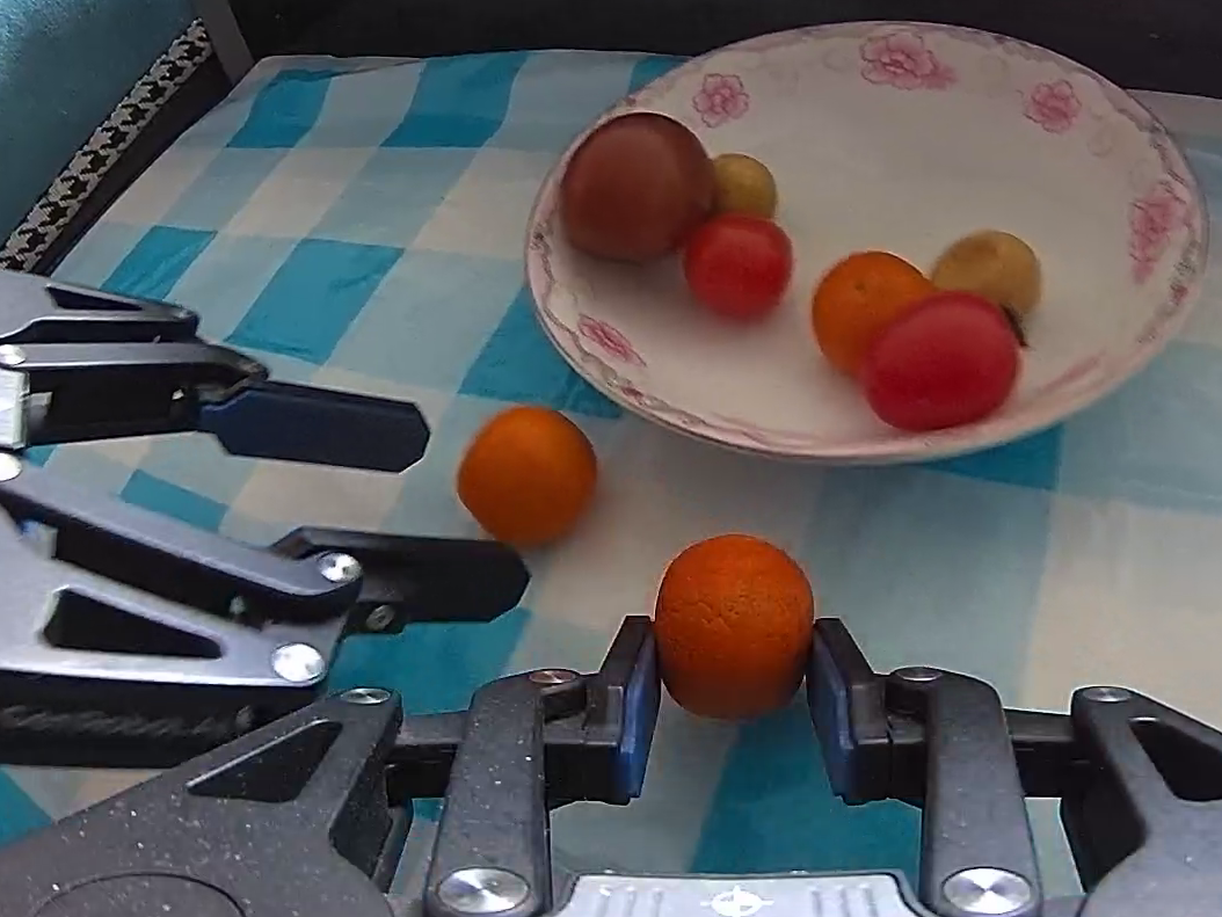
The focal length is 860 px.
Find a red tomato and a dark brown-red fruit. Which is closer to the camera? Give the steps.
Red tomato: pixel (946, 363), depth ≈ 16.6 cm
Dark brown-red fruit: pixel (637, 186), depth ≈ 20.6 cm
Comparison: 16.6 < 20.6
Closer: red tomato
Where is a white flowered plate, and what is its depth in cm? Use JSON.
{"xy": [895, 138], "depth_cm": 25.6}
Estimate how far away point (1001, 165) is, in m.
0.241
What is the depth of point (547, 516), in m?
0.186
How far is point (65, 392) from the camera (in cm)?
12.3
